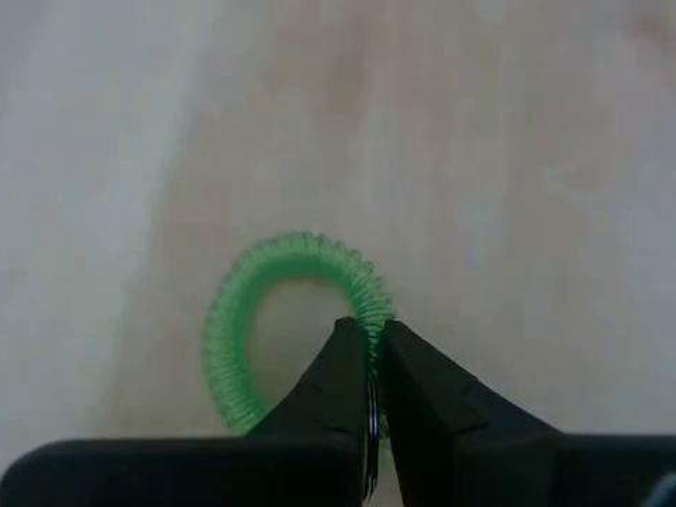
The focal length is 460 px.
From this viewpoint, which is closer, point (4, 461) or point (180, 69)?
point (4, 461)

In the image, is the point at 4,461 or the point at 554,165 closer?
the point at 4,461

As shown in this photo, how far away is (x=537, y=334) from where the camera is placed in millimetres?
114

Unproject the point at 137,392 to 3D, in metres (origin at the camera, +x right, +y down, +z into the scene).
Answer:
(-0.046, 0.032, 0.102)

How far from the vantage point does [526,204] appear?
0.408ft

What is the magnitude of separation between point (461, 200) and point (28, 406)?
0.116 metres

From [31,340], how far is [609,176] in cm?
15.5

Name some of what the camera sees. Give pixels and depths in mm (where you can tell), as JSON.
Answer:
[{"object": "green spring keychain", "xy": [241, 310], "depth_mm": 110}, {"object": "coil", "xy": [368, 313], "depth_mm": 112}, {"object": "thin metal ring", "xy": [372, 423]}]

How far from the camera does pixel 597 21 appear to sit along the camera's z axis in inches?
5.67

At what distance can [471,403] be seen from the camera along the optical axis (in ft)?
0.217

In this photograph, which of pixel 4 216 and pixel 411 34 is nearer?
pixel 4 216

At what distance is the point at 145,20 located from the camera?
5.14 inches

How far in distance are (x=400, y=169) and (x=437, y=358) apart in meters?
0.058

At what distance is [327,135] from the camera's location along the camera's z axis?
12.5cm

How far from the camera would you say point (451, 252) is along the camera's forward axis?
11.9 cm

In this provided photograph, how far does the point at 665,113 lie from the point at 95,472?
0.165 meters

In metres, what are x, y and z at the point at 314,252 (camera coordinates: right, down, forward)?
(-0.006, 0.000, 0.114)

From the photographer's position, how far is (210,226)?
0.377 feet
